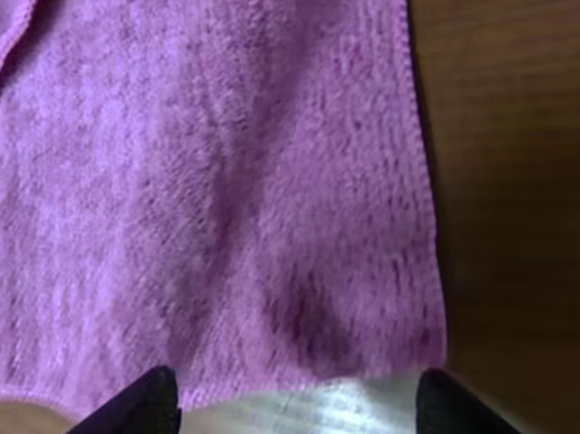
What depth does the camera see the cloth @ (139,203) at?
Around 5.5 inches.
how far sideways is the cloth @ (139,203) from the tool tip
About 1.9 inches to the left.
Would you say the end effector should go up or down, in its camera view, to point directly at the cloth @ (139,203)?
Up, toward the cloth @ (139,203).
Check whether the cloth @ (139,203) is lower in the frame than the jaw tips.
No.
